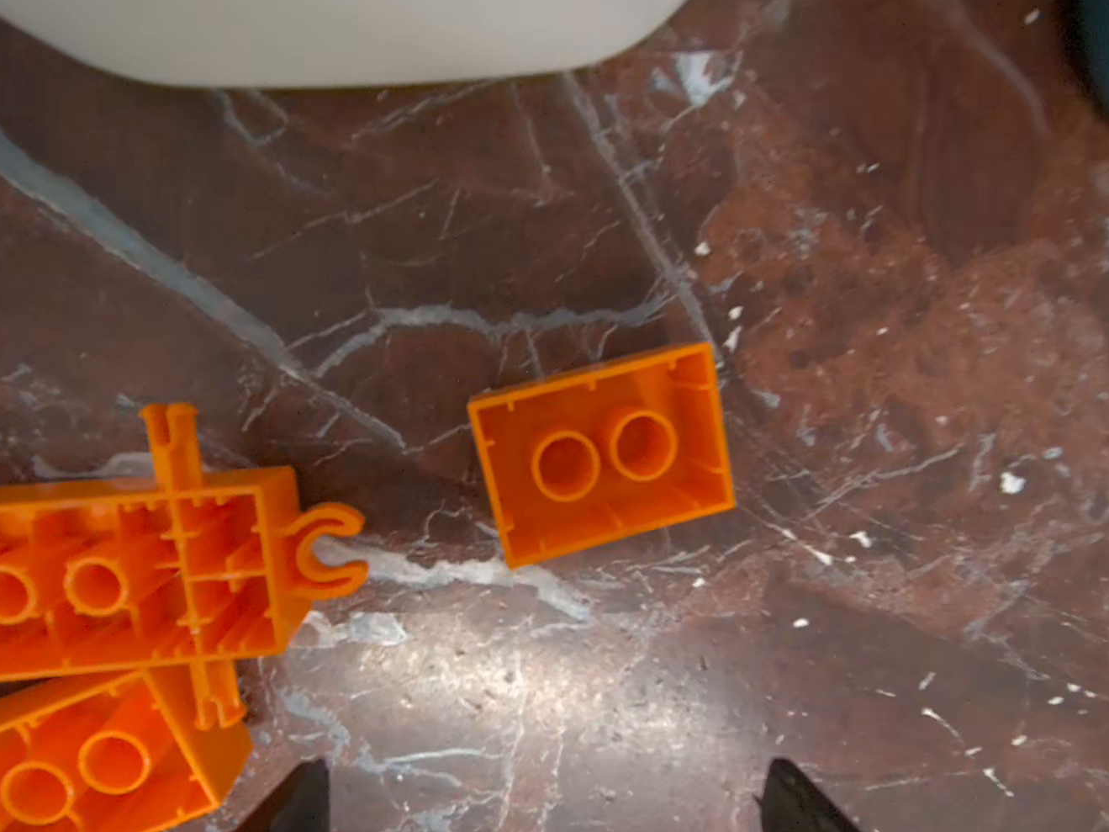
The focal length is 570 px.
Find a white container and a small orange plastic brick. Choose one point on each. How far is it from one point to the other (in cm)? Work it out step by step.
White container: at (566, 29), depth ≈ 11.3 cm
Small orange plastic brick: at (605, 463), depth ≈ 11.5 cm
Gap in the image plane ≈ 8.2 cm
Depth gap = 11.5 - 11.3 = 0.2 cm
Straight-line distance = √(gap in the image plane² + depth gap²) = √(8.2² + 0.2²) = 8.2 cm
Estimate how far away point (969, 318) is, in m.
0.138
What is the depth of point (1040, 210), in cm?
13.5
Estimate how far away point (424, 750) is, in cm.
14.3
